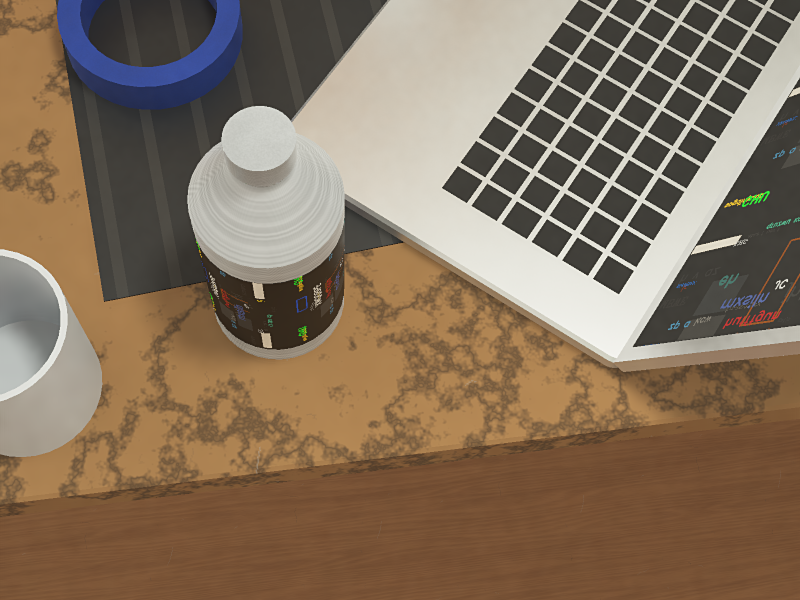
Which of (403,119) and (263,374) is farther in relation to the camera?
(403,119)

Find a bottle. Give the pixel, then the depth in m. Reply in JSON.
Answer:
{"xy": [270, 235], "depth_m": 0.524}

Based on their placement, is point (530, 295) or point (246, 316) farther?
point (530, 295)

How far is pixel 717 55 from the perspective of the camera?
71.0 cm

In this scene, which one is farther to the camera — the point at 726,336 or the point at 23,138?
the point at 23,138

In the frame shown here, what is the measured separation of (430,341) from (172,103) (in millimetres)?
199

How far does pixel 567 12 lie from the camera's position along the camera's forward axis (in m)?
0.718

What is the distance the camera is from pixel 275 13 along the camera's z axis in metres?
0.723

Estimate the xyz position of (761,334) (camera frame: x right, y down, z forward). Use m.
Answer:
(0.158, 0.015, 0.541)

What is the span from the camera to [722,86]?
2.304 ft

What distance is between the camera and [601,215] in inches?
26.30

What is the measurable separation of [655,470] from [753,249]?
0.835m

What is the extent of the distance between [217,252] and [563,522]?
3.006ft

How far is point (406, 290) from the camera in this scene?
66.2 cm

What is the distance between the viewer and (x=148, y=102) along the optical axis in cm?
68.8

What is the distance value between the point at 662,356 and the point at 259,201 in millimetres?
216

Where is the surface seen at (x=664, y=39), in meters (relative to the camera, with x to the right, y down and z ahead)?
(0.153, -0.150, 0.714)

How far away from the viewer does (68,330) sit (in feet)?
1.828
